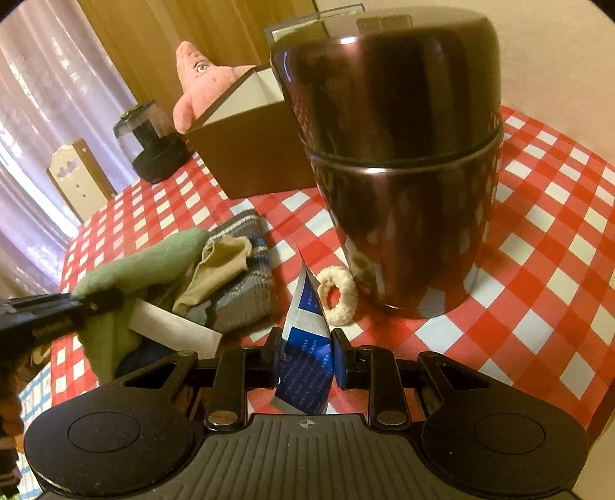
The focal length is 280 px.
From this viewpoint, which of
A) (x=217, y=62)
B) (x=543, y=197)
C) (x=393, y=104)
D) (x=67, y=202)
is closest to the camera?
(x=393, y=104)

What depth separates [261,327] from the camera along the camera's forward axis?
0.252 metres

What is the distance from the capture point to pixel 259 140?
290 mm

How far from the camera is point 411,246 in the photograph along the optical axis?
146 millimetres

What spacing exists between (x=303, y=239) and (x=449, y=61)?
237 mm

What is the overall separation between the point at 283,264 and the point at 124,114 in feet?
1.576

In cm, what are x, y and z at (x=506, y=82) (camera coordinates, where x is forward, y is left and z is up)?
(30.1, -31.6, 28.9)

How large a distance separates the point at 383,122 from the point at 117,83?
153.3cm

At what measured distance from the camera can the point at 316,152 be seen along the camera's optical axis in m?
0.127

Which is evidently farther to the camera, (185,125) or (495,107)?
(185,125)

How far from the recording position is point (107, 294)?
0.181m

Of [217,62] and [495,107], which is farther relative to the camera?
[217,62]

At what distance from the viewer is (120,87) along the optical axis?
0.983 metres

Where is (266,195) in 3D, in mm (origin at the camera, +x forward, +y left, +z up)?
(362, 51, 90)

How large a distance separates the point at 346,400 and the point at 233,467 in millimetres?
165

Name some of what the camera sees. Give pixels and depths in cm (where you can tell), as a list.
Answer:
- tall dark metal canister (404, 173): 10.9 cm
- blue-and-white packet (306, 319): 12.5 cm
- grey-blue knitted sock (238, 304): 24.7 cm
- beige sock (219, 265): 26.2 cm
- white scrunchie (338, 294)

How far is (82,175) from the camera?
788mm

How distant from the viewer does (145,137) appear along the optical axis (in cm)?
47.0
